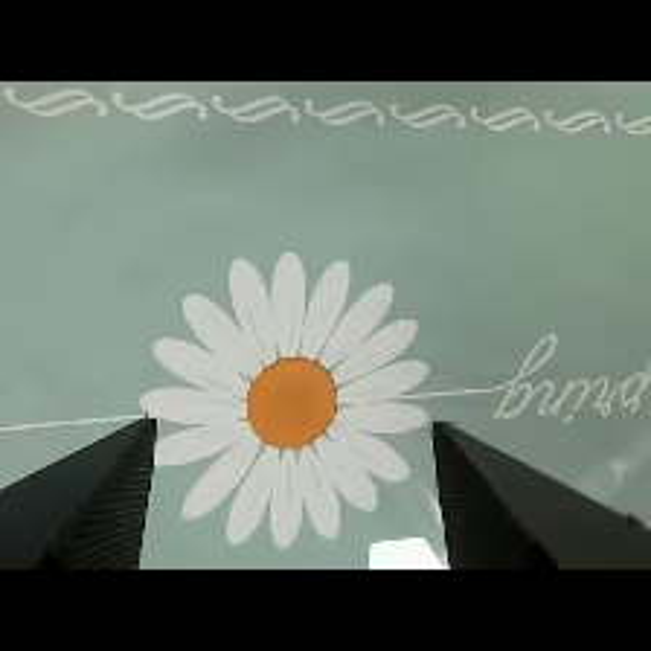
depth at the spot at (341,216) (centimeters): 27.3
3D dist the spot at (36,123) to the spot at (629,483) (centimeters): 30.6
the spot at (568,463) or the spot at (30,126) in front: spot at (30,126)
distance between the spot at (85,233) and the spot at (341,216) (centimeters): 9.6
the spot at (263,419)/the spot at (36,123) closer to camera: spot at (36,123)
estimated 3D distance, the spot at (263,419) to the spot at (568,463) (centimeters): 15.1
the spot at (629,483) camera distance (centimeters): 34.0
